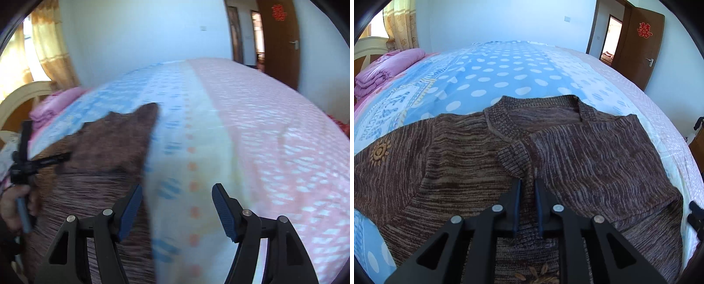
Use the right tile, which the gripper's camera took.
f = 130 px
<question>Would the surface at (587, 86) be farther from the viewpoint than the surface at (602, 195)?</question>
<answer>yes</answer>
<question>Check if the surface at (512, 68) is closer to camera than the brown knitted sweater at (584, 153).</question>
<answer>no</answer>
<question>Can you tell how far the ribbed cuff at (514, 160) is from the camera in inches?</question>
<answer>5.1 inches</answer>
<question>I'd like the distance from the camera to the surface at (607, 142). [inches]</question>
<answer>6.3 inches</answer>
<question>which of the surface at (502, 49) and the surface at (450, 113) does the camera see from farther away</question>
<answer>the surface at (502, 49)</answer>
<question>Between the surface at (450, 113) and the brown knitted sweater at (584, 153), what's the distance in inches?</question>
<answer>8.2 inches</answer>
